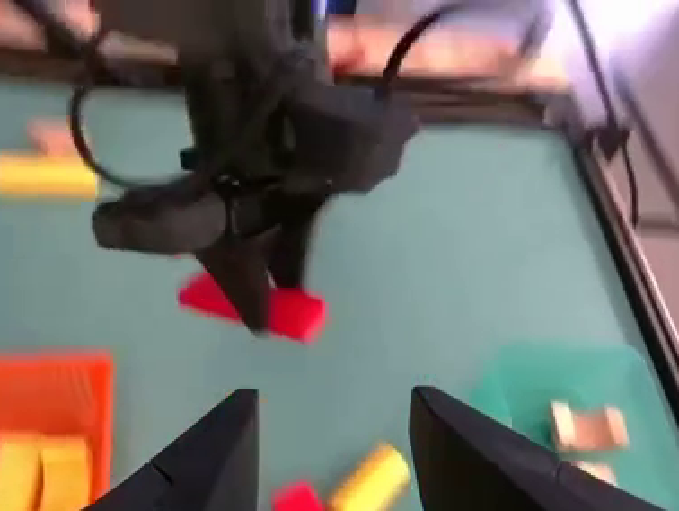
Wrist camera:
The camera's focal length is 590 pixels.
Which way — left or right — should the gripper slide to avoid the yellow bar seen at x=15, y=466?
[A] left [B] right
B
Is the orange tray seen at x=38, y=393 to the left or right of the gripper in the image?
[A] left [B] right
A
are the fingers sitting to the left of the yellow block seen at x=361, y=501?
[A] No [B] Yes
B
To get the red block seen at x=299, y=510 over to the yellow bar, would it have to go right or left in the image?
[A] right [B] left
B
